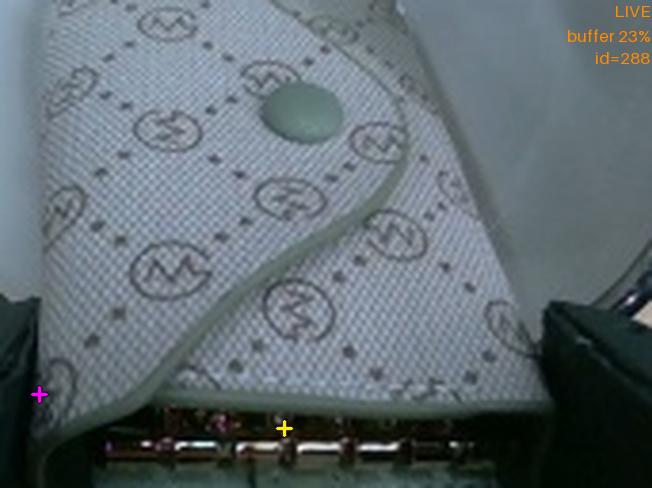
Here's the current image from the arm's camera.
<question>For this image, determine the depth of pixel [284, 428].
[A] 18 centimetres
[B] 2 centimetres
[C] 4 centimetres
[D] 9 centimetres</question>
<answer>D</answer>
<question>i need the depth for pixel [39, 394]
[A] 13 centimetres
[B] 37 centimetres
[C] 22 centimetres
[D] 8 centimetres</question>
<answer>D</answer>
